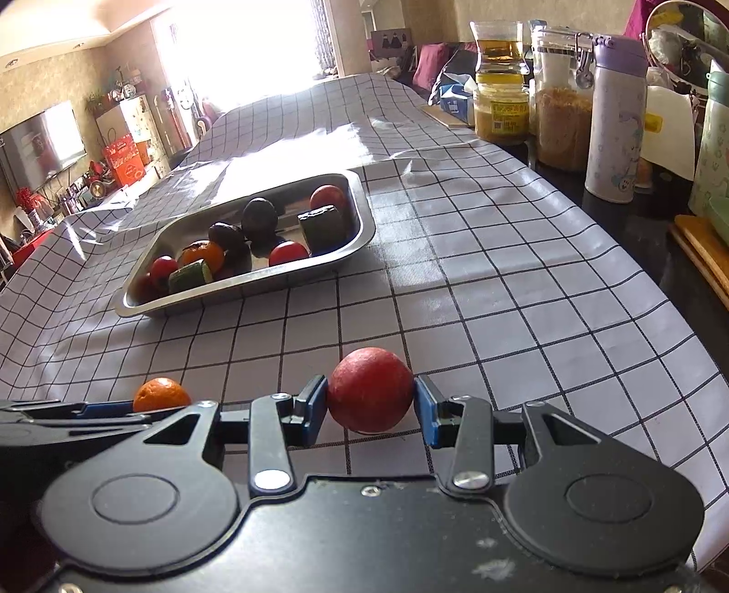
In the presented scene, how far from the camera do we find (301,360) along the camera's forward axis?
21.5 cm

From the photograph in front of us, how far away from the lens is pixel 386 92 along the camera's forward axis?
28.82 inches

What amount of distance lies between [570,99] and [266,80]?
4.499m

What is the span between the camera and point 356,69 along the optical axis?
10.965 ft

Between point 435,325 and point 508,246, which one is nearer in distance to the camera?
point 435,325

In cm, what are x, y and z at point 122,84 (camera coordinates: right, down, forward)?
(-308.2, -262.7, 265.7)

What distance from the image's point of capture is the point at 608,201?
0.989ft

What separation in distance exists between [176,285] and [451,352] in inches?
8.80

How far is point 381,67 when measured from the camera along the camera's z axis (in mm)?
3366

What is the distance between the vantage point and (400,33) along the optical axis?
3.248 m

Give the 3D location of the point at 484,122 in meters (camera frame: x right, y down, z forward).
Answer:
(0.164, -0.263, 0.438)

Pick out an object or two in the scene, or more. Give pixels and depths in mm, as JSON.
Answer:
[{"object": "tray", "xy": [358, 242], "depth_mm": 248}, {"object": "red fruit", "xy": [370, 389], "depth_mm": 120}]

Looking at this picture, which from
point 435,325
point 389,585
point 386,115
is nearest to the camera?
point 389,585

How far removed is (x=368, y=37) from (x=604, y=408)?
4497mm

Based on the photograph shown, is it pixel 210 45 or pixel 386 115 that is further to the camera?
pixel 210 45

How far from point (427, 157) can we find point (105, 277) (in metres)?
0.482

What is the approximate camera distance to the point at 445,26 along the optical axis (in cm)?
286.4

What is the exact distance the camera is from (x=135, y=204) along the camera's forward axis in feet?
1.911
